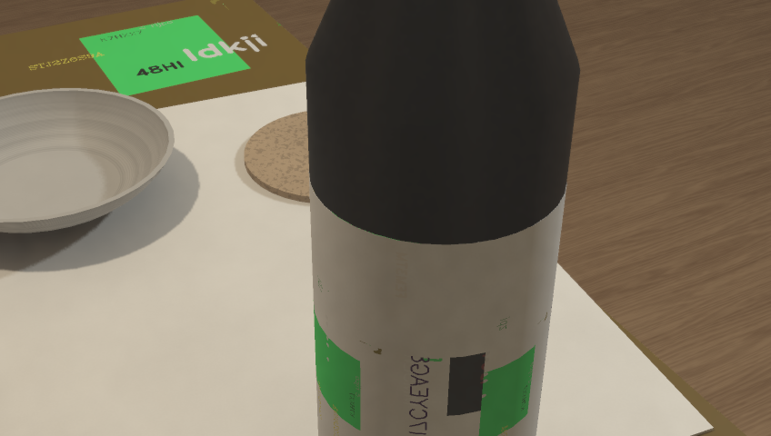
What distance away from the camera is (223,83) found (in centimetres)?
69.8

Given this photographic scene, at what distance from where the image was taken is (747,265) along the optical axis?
5.553 feet

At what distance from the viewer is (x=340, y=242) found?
0.303 metres

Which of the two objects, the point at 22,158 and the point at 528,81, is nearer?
the point at 528,81

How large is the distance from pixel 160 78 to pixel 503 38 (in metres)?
0.471

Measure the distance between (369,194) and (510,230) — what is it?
0.130 feet

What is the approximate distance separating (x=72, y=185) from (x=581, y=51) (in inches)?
74.13

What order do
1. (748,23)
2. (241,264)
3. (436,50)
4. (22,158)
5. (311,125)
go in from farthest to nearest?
(748,23) → (22,158) → (241,264) → (311,125) → (436,50)

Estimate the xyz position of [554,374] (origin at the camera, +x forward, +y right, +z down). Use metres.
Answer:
(0.468, 0.073, 0.068)

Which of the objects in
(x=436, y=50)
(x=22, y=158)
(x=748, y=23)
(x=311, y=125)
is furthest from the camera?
(x=748, y=23)

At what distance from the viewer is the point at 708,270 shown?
5.517 feet

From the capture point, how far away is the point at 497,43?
26.7 cm

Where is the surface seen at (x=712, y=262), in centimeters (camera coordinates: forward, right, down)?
(170.0, 51.5, 6.9)

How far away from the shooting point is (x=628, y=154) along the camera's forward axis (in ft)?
6.472

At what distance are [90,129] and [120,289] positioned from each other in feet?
0.466

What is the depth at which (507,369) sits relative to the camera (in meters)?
0.322

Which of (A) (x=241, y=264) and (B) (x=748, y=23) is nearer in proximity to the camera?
(A) (x=241, y=264)

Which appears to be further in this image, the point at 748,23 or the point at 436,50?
the point at 748,23

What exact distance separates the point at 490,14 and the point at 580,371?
0.798 feet

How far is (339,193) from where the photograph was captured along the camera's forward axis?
0.294m

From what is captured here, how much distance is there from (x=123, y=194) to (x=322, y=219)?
25.1cm

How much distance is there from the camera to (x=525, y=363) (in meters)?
0.328

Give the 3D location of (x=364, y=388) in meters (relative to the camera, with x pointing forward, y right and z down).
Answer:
(0.326, -0.006, 0.052)
